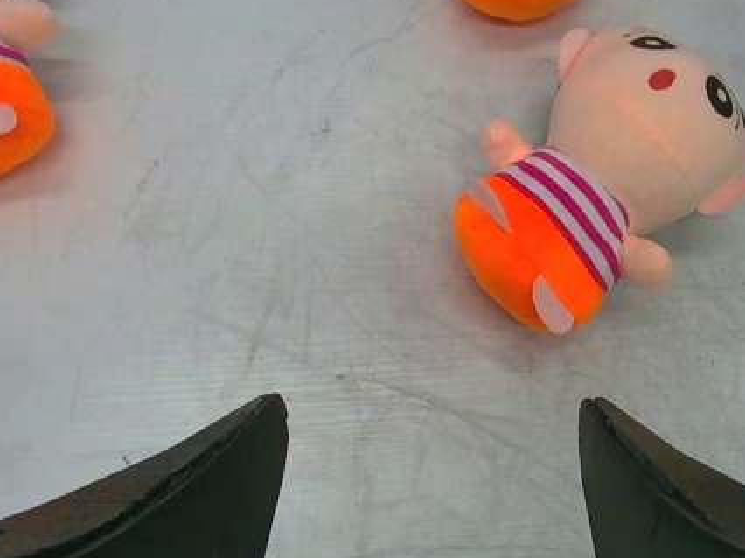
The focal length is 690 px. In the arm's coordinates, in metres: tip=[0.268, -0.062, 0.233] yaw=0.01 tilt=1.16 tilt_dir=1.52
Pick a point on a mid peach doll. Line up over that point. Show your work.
Mid peach doll: pixel (649, 144)
Spot straight below the gripper: (388, 475)
Offset right in the image ≈ 0.113 m
Offset up in the image ≈ 0.150 m
Image right, in the arm's axes = (cos(yaw), sin(yaw)) = (cos(0.01), sin(0.01)) = (1.000, 0.010)
Image up, in the arm's axes = (-sin(yaw), cos(yaw)) = (-0.010, 1.000)
Move = offset right × image right + offset up × image up = 0.113 × (1.000, 0.010) + 0.150 × (-0.010, 1.000) = (0.112, 0.151) m
New position = tip + move = (0.268, -0.062) + (0.112, 0.151) = (0.380, 0.089) m
Distance to move = √(0.112² + 0.151²) = 0.188 m
Lined up already (within 0.02 m)? 0.188 ≥ 0.02, so no
